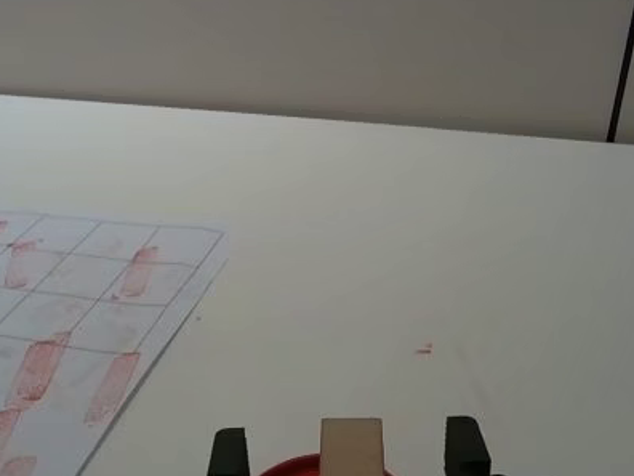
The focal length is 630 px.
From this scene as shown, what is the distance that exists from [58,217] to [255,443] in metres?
0.208

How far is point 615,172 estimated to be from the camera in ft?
1.145

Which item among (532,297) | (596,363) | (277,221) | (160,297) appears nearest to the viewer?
(596,363)

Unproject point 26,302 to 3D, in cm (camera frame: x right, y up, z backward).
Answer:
(-14.2, -3.2, -30.8)

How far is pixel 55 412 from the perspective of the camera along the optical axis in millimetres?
249

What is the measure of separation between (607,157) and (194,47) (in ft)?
0.933

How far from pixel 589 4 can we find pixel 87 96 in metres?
0.371

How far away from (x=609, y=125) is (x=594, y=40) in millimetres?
53

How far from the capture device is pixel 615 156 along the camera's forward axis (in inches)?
14.20

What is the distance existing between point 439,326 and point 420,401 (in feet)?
0.142

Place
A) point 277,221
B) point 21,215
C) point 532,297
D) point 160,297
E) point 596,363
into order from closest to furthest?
point 596,363 → point 532,297 → point 160,297 → point 277,221 → point 21,215

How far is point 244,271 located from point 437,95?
18.4 centimetres

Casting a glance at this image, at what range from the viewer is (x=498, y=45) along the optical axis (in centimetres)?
38.0

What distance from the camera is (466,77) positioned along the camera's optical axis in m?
0.397

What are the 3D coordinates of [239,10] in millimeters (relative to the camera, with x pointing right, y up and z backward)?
(-51, 150, -428)

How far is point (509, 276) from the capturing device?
29.6 cm

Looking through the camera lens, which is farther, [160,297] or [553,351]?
[160,297]

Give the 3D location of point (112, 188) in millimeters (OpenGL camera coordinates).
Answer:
(-125, 30, -391)

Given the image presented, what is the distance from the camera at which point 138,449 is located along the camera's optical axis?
0.764ft

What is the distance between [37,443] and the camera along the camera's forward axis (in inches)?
9.30

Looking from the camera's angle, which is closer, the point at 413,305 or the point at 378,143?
the point at 413,305

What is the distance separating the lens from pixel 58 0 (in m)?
0.474

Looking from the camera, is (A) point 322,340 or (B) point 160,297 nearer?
(A) point 322,340
